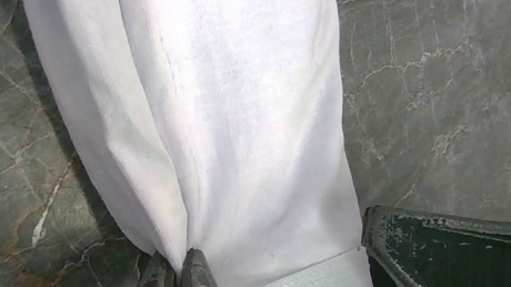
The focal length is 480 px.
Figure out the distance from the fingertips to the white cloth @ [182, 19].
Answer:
7.1 centimeters.
